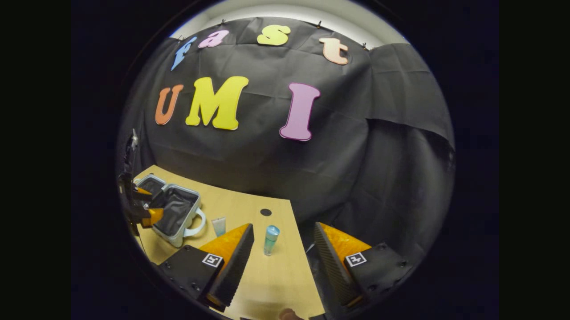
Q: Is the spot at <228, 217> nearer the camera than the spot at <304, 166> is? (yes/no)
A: Yes.
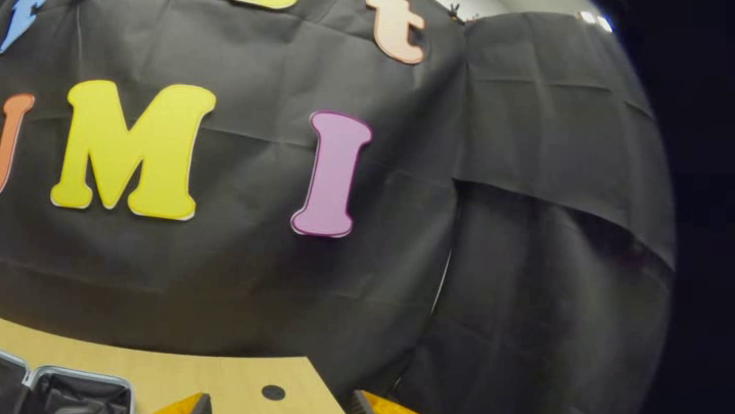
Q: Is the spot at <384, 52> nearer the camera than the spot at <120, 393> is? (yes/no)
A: No.
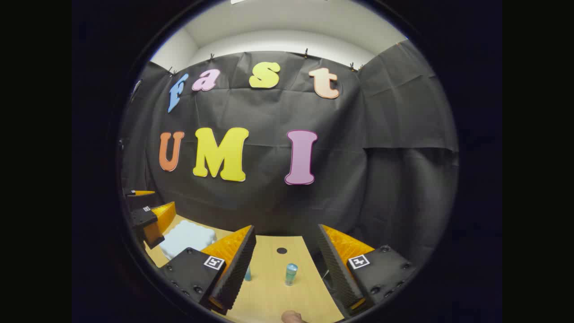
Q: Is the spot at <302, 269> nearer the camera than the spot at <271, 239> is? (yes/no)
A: Yes.
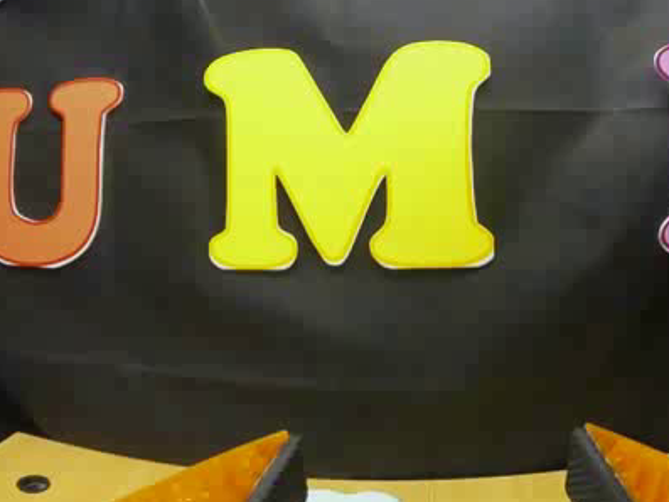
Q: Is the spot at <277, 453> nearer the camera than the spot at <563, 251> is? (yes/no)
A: Yes.
